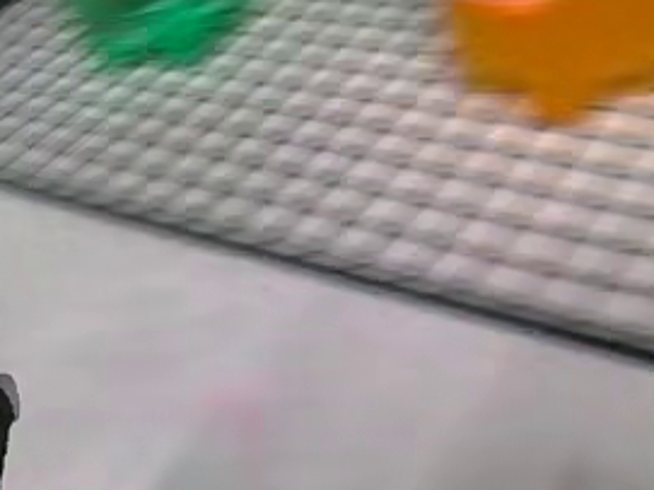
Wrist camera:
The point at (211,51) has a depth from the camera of 31.8cm.
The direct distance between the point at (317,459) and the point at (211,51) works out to 17.7cm.
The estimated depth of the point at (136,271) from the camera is 23.5cm.
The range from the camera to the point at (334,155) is 26.0cm.
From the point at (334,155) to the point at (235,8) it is 8.5cm.
